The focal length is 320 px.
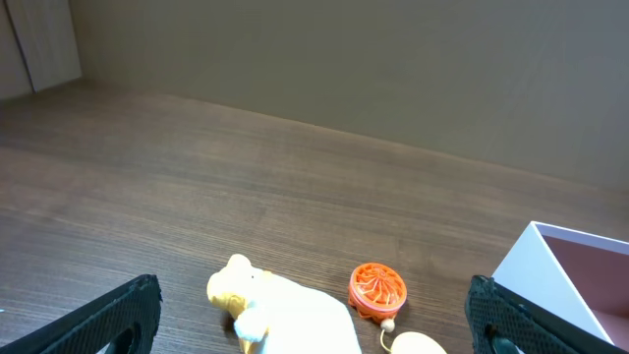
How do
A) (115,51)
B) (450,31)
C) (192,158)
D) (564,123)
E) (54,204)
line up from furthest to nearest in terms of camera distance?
(115,51)
(564,123)
(450,31)
(192,158)
(54,204)

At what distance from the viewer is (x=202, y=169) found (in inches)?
17.31

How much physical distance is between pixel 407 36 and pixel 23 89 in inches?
25.70

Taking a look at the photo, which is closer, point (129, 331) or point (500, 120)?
point (129, 331)

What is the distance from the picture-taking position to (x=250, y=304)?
0.229 metres

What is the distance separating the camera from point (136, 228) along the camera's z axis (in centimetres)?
32.9

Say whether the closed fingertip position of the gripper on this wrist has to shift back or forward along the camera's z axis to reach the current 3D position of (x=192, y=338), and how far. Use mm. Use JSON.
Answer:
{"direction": "forward", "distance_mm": 150}

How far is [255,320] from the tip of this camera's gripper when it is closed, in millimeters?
121

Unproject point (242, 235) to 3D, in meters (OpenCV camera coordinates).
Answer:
(-0.080, 0.063, 0.348)

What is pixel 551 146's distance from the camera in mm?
585

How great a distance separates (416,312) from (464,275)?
0.089 metres

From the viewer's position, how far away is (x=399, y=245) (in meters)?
0.377

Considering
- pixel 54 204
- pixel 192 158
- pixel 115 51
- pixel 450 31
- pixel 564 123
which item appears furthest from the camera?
pixel 115 51

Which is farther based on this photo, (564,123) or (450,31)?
(564,123)

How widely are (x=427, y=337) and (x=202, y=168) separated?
13.34 inches

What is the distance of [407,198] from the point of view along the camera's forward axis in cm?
46.4

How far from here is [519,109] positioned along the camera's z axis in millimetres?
559

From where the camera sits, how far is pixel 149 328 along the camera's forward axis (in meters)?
0.090

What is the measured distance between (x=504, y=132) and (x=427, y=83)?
0.175 metres

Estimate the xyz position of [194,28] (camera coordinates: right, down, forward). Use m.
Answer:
(-0.217, -0.267, 0.566)

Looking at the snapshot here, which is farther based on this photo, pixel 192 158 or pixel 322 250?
pixel 192 158

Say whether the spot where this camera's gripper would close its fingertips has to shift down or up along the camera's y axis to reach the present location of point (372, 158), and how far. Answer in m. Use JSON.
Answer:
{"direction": "up", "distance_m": 0.066}

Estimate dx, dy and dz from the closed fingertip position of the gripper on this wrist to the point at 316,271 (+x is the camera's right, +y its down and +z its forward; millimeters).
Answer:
(2, 62, 227)

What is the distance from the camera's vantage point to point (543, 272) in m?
0.262

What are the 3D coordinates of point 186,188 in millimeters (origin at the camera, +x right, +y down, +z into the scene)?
(-163, 14, 400)

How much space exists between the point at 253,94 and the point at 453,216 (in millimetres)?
417

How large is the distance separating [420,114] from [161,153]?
443 millimetres
